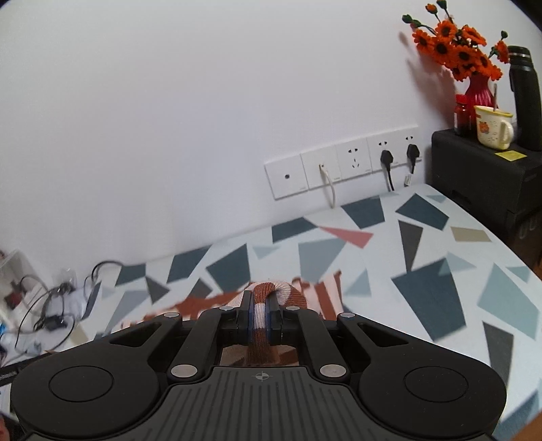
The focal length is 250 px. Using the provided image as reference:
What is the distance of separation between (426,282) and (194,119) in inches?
21.99

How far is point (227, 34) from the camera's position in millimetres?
420

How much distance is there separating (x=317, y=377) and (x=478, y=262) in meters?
0.47

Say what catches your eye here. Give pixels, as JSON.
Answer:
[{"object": "black bottle", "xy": [525, 98]}, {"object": "mug", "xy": [491, 127]}, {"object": "striped sweater", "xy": [315, 293]}, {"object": "black cabinet", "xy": [488, 183]}]

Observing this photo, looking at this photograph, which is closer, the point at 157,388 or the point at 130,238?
the point at 157,388

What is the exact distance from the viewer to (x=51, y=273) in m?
0.69

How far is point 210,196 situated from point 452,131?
2.144 feet

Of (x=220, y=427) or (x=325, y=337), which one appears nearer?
(x=220, y=427)

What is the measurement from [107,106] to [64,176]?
24.1 centimetres

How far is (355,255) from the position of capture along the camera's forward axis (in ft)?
1.52

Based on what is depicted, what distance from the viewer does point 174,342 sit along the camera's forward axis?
8.0 cm

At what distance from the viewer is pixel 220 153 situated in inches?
22.05

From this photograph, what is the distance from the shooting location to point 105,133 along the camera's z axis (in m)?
0.51

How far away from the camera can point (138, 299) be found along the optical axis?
555 mm

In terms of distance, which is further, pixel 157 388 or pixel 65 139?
pixel 65 139

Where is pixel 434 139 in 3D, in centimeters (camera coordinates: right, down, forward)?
(44.4, -24.8, 50.1)

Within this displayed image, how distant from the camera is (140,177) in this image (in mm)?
573

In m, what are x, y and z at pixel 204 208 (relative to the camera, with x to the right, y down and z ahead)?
(-0.133, -0.073, 0.623)
